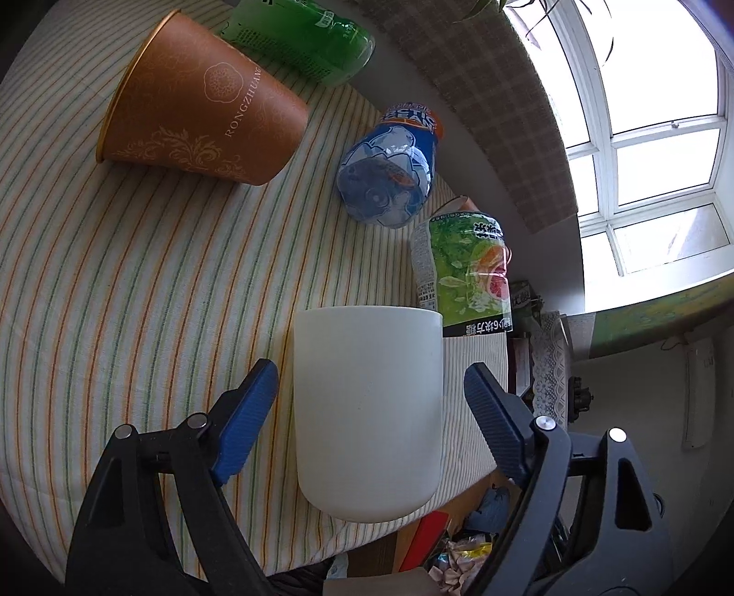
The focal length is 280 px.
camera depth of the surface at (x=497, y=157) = 37.3 cm
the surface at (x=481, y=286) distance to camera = 19.5 cm
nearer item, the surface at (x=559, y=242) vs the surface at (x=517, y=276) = the surface at (x=559, y=242)
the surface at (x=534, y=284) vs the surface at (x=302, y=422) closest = the surface at (x=302, y=422)
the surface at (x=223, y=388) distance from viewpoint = 11.3 cm
